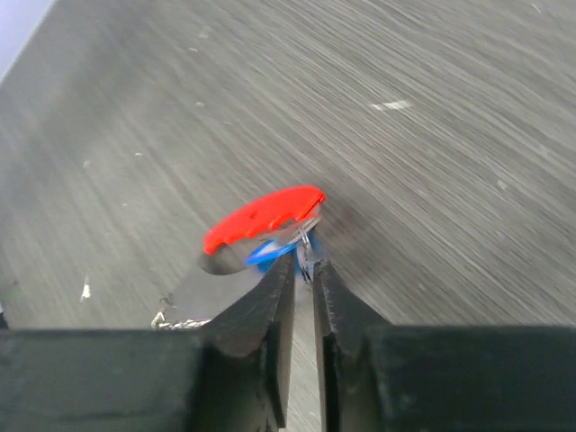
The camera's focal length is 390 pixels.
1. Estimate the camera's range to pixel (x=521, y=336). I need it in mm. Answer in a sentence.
The estimated depth of pixel (x=521, y=336) from the camera is 33 millimetres.
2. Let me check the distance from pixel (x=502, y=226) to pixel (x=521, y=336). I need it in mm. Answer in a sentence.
Pixel (x=502, y=226) and pixel (x=521, y=336) sit about 189 millimetres from each other.
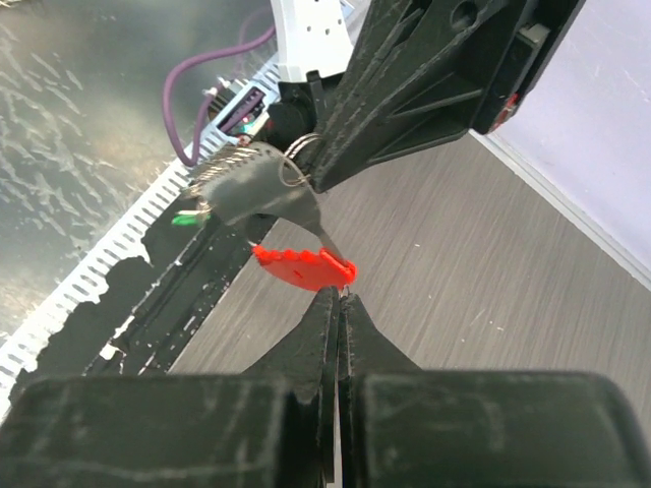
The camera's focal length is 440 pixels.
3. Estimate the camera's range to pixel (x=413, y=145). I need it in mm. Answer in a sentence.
The estimated depth of pixel (x=413, y=145) from the camera is 193 millimetres.
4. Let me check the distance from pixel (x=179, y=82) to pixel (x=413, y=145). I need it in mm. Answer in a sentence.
Pixel (x=179, y=82) and pixel (x=413, y=145) sit about 413 millimetres from each other.
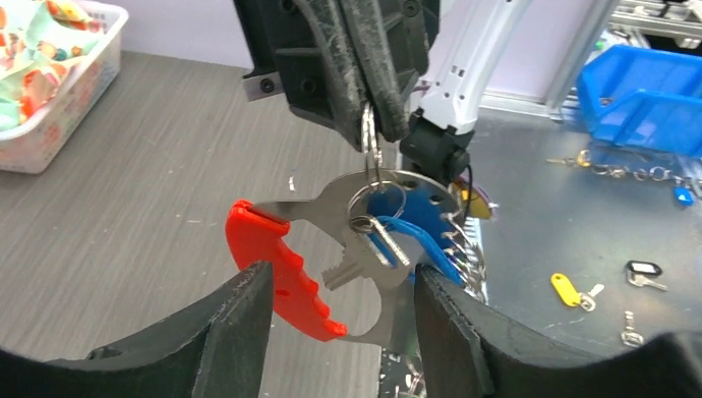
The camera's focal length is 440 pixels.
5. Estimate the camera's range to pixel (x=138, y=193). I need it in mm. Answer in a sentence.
The estimated depth of pixel (x=138, y=193) from the camera is 612 millimetres.
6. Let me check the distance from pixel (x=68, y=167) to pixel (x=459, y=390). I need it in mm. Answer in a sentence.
Pixel (x=68, y=167) and pixel (x=459, y=390) sit about 700 millimetres from each other.
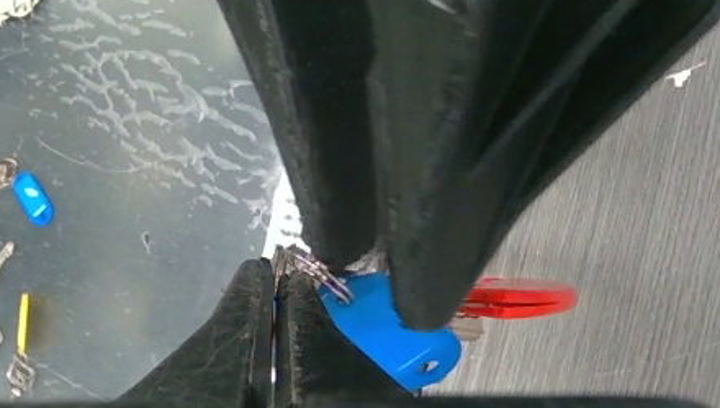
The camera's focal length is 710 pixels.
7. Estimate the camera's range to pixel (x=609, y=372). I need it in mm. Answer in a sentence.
The estimated depth of pixel (x=609, y=372) from the camera is 427 millimetres.
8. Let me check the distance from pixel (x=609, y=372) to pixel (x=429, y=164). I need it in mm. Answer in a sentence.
Pixel (x=609, y=372) and pixel (x=429, y=164) sit about 365 millimetres from each other.
